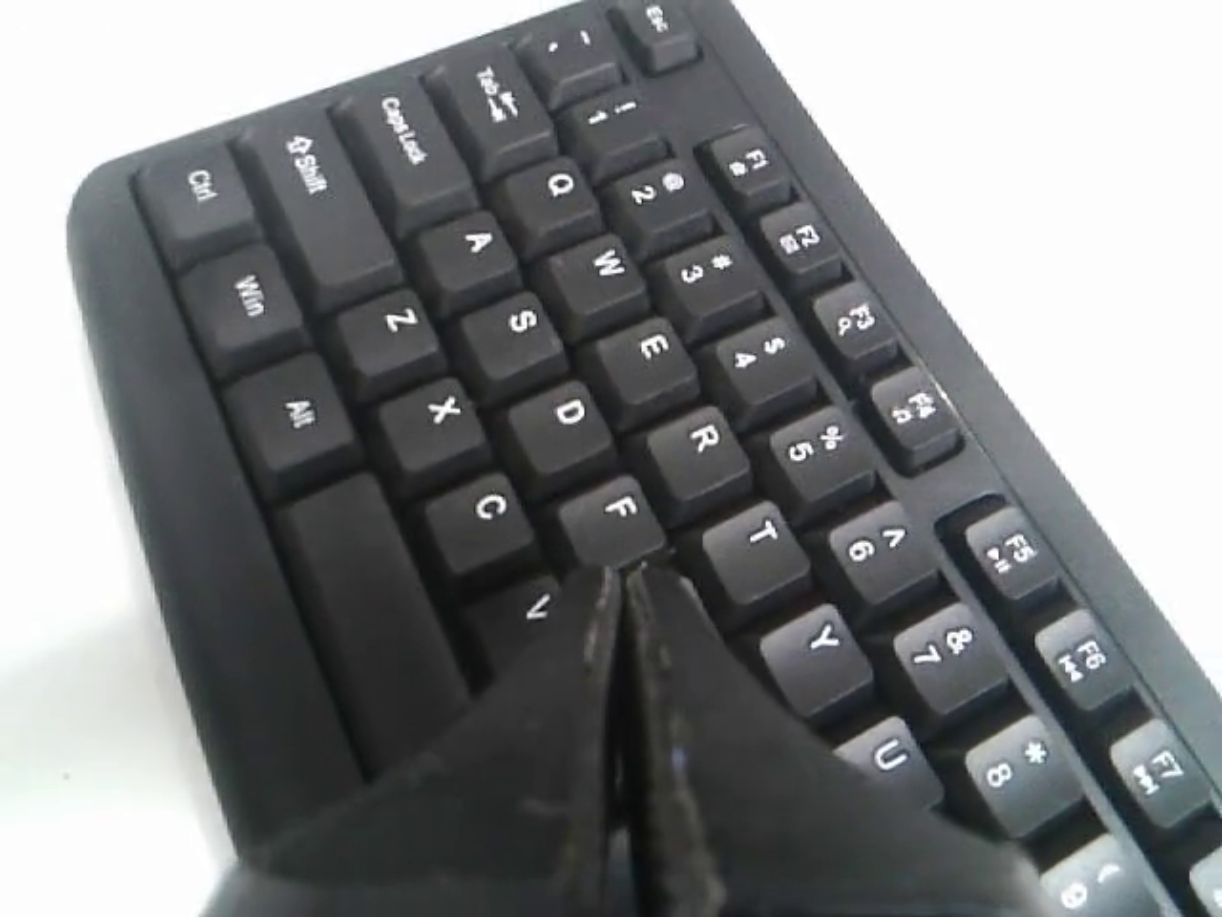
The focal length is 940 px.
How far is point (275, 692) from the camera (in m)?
0.144
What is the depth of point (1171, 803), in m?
0.142
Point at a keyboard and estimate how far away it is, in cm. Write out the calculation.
Position in the image: (527, 304)
Edge pixels: (185, 680), (1022, 421)
Apparent span = √((1022 − 185)² + (680 − 421)²) = 876 px
Physical span ≈ 14.6 cm
Distance = focal length × physical span / apparent span = 940 × 14.6 / 876 = 15.7 cm
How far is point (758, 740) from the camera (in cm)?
7.6
